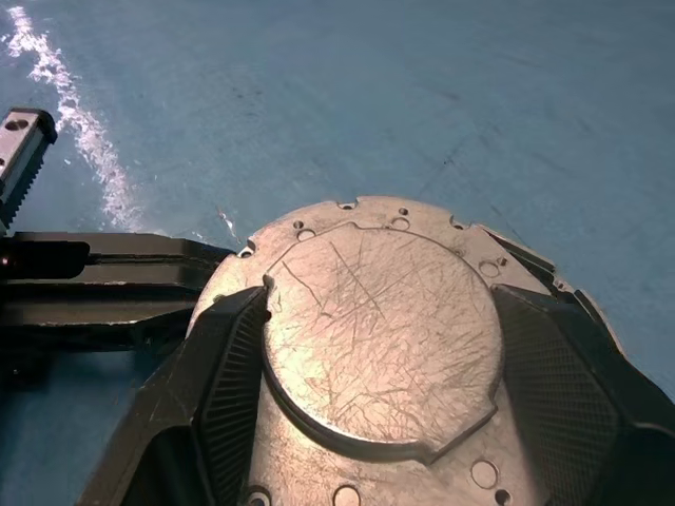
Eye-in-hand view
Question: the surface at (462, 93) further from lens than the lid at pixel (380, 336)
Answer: Yep.

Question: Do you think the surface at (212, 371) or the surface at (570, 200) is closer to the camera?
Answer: The surface at (212, 371).

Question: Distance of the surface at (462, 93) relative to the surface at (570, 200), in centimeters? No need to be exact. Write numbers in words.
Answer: Ten centimetres.

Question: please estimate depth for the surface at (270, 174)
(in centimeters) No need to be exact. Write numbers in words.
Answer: Twenty centimetres.

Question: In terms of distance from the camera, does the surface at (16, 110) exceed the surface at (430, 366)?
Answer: Yep.

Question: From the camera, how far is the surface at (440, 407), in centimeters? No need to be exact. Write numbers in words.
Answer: Nine centimetres.

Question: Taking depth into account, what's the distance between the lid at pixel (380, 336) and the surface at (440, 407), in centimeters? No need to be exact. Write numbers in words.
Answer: Two centimetres.

